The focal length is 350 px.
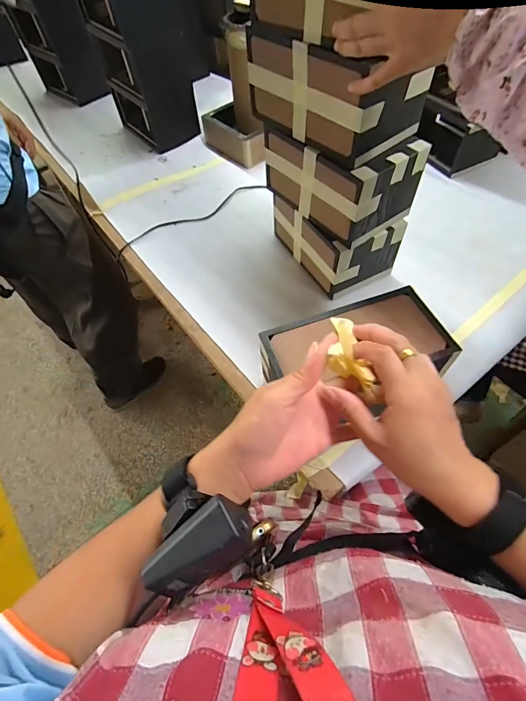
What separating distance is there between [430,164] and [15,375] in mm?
1601

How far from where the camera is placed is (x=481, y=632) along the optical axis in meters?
0.179

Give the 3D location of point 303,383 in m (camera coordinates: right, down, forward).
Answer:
(0.029, 0.024, 0.254)

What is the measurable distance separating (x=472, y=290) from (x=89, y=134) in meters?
1.028

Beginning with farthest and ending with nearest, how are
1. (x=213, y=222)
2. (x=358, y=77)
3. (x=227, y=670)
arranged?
(x=213, y=222), (x=358, y=77), (x=227, y=670)

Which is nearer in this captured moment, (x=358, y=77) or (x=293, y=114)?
(x=358, y=77)

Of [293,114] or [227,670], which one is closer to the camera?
[227,670]

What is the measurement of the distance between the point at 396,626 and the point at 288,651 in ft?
0.205

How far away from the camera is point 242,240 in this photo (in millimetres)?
732

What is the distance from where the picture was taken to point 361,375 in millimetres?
299

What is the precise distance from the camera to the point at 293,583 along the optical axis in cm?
25.8

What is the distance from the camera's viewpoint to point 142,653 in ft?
0.617

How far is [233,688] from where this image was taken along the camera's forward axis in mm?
168

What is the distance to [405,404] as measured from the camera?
25.3 cm

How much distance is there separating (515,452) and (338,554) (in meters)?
0.776

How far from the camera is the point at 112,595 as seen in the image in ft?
0.789

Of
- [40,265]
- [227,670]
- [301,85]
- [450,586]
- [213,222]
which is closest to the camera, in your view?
[227,670]

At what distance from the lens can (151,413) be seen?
126.5 cm

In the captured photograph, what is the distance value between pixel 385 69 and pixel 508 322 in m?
0.422

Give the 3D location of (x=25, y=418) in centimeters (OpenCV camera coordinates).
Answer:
(-89.0, 25.7, 132.3)

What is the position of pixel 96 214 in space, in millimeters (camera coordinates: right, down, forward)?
(-373, -304, 789)

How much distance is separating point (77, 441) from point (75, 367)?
309mm
